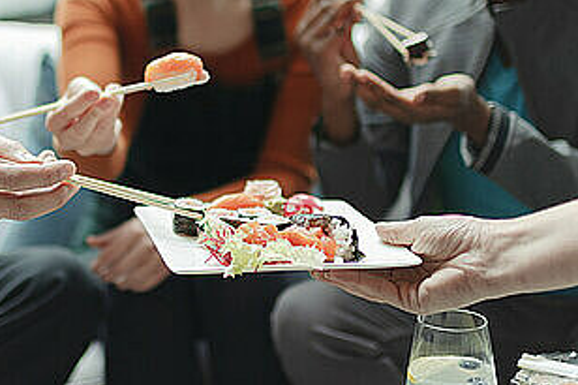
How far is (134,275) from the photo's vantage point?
5.85 feet

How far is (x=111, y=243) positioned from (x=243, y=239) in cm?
55

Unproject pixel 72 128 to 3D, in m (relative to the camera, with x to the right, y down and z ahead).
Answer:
(-0.32, -0.09, 1.48)

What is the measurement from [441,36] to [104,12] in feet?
2.02

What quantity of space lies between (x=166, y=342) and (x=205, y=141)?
0.38 meters

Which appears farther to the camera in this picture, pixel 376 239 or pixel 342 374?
pixel 342 374

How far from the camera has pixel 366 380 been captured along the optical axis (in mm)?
1646

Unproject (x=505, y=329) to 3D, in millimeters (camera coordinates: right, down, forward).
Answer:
(309, 195, 1525)

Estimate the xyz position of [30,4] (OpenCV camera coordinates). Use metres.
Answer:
(-0.98, -0.71, 3.81)

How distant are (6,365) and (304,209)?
0.57 meters

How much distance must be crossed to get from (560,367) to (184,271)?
0.46m

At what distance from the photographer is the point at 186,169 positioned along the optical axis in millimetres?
1919

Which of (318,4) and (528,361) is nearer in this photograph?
(528,361)

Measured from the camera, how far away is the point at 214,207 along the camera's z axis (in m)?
1.42

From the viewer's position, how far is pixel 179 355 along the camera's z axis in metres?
1.82

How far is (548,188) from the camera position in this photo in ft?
5.34

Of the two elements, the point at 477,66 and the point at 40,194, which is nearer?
the point at 40,194

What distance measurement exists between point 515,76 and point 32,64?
3.34 ft

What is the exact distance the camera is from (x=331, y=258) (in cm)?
127

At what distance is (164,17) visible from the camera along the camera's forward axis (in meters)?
1.90

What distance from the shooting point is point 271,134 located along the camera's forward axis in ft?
6.37
